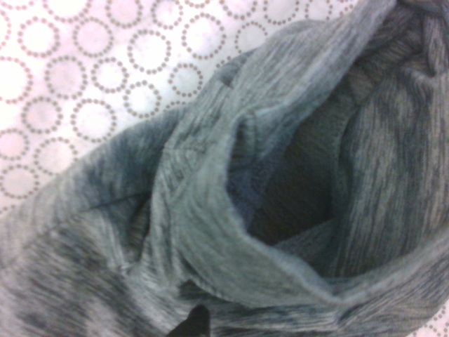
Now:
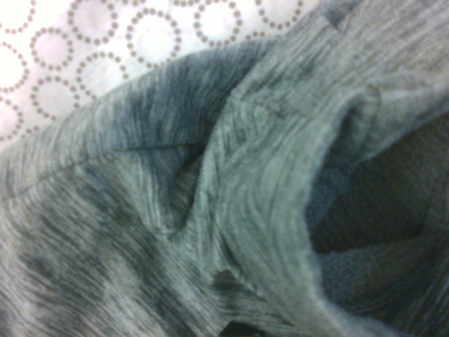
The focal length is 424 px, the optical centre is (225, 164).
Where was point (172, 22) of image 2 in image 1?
[107, 105]
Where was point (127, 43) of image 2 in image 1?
[72, 128]
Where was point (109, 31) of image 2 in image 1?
[56, 121]
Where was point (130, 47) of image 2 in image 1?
[76, 130]
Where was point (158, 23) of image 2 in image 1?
[96, 108]
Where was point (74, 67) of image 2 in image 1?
[31, 154]
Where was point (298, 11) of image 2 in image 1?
[200, 82]
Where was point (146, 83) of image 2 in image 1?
[96, 157]
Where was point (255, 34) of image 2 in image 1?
[172, 103]
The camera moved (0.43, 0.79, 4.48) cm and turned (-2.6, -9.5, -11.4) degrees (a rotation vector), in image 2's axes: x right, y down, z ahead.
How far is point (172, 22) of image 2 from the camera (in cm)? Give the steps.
In image 1: (107, 105)
Lens distortion: small
Corrected for the turn = (107, 105) rotated by (2.6, 9.5, 11.4) degrees = (194, 72)
Disparity in y = 72 − 22 = 50 px
Pixels from centre = 72 − 164 = -92 px
Depth = (focal length × move down − pixels from centre × move ahead) ÷ disparity = (424 × 0.79 − (-92) × 4.48) ÷ 50 = (334.96 − (-412.16)) ÷ 50 = 747.12 ÷ 50 = 14.9 cm
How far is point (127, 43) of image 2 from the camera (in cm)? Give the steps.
In image 1: (72, 128)
Lens distortion: small
Corrected for the turn = (72, 128) rotated by (2.6, 9.5, 11.4) degrees = (158, 89)
Disparity in y = 89 − 43 = 46 px
Pixels from centre = 89 − 164 = -75 px
Depth = (focal length × move down − pixels from centre × move ahead) ÷ disparity = (424 × 0.79 − (-75) × 4.48) ÷ 46 = (334.96 − (-336)) ÷ 46 = 670.96 ÷ 46 = 14.6 cm
